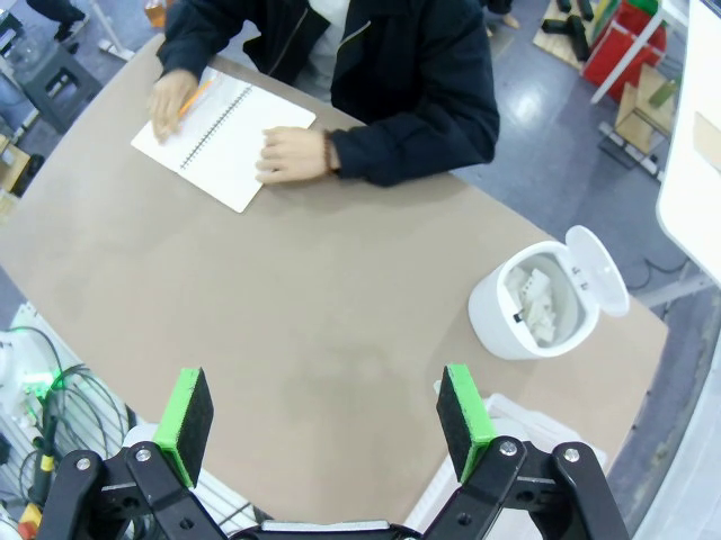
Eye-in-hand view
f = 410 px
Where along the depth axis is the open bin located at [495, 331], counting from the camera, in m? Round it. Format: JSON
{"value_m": 0.51}
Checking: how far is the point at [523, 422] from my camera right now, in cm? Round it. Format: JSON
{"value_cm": 50}
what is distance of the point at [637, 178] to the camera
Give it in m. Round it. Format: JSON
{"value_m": 1.64}
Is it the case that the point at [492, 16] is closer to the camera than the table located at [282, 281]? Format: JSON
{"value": false}
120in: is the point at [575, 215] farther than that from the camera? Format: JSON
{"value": false}
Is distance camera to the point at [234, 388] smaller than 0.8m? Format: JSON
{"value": true}
